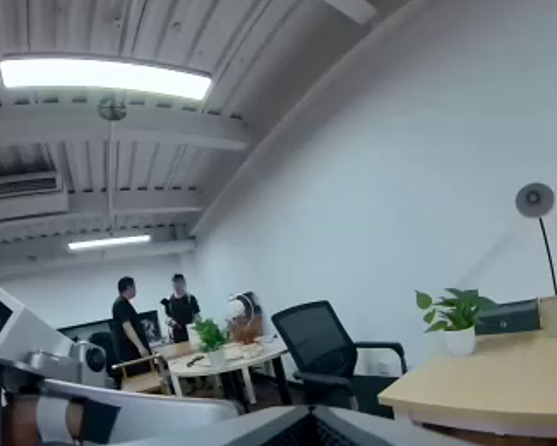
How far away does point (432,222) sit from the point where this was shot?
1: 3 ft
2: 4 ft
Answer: 2: 4 ft
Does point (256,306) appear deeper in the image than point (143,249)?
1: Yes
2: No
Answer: 2: No
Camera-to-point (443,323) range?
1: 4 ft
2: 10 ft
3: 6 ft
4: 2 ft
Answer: 4: 2 ft
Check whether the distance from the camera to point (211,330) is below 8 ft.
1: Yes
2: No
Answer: 1: Yes
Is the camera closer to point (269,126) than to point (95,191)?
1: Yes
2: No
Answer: 1: Yes
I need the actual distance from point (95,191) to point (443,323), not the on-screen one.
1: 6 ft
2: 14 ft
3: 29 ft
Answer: 2: 14 ft
